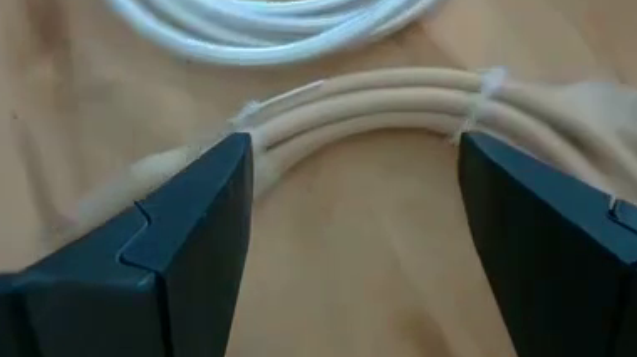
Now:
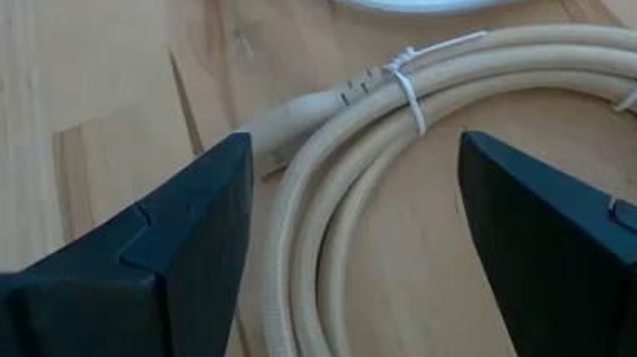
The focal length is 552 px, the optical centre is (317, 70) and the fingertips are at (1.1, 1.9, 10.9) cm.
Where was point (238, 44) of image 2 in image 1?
[89, 106]
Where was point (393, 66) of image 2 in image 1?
[238, 119]
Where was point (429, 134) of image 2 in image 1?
[282, 182]
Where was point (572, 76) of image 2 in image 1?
[406, 116]
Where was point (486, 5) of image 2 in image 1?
[327, 54]
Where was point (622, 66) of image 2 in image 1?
[448, 104]
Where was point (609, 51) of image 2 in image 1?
[436, 91]
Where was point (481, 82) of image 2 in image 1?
[325, 129]
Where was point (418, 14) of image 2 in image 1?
[266, 65]
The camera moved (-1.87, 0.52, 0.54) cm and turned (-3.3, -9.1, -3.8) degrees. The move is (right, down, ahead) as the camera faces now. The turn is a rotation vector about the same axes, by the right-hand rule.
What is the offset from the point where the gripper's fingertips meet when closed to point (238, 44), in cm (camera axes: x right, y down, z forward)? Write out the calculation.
Same point in image 1: (89, 106)
Lens distortion: small
Corrected for the turn = (89, 106) rotated by (3.3, 9.1, 3.8) degrees = (186, 62)
Shift in x = 186 − 238 = -52 px
Pixels from centre = 186 − 317 = -131 px
Depth = (focal length × move right − pixels from centre × move ahead) ÷ shift = (552 × (-1.87) − (-131) × 0.54) ÷ (-52) = (-1032.24 − (-70.74)) ÷ (-52) = -961.5 ÷ (-52) = 18.5 cm
Right of the camera = (x − centre x) × depth ÷ focal length = (238 − 317) × 18.5 ÷ 552 = -2.6 cm
Down from the camera = (y − centre y) × depth ÷ focal length = (44 − 70) × 18.5 ÷ 552 = -0.9 cm
Offset = (right, down, depth) − fingertips = (-2.6, -0.9, 18.5) − (1.1, 1.9, 10.9) = (-3.7, -2.8, 7.6) cm
Is that point where the fingertips would close? no
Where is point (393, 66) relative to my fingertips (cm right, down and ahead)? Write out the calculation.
Same point in image 1: (238, 119)
Lens distortion: small
Corrected for the turn = (238, 119) rotated by (3.3, 9.1, 3.8) degrees = (324, 84)
Shift in x = 324 − 393 = -69 px
Pixels from centre = 324 − 317 = 7 px
Depth = (focal length × move right − pixels from centre × move ahead) ÷ shift = (552 × (-1.87) − 7 × 0.54) ÷ (-69) = (-1032.24 − 3.78) ÷ (-69) = -1036.02 ÷ (-69) = 15.0 cm
Right of the camera = (x − centre x) × depth ÷ focal length = (393 − 317) × 15.0 ÷ 552 = 2.1 cm
Down from the camera = (y − centre y) × depth ÷ focal length = (66 − 70) × 15.0 ÷ 552 = -0.1 cm
Offset = (right, down, depth) − fingertips = (2.1, -0.1, 15.0) − (1.1, 1.9, 10.9) = (1.0, -2.0, 4.1) cm
Is that point where the fingertips would close? no
